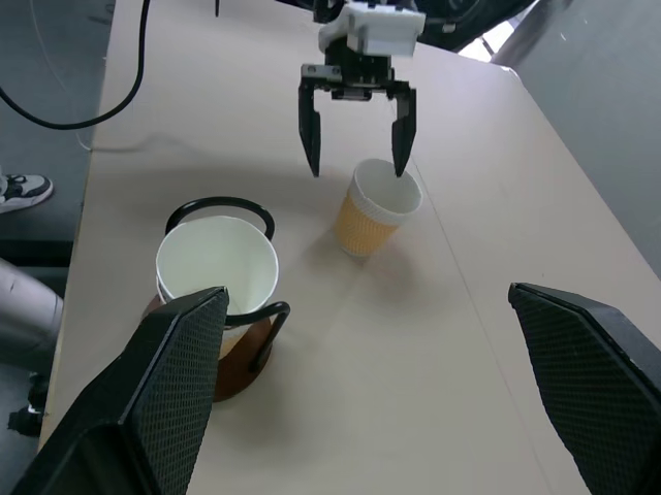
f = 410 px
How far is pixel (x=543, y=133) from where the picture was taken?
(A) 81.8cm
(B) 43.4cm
A

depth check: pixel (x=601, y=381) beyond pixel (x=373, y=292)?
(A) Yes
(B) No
B

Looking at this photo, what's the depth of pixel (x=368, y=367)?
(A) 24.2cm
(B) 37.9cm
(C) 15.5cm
B

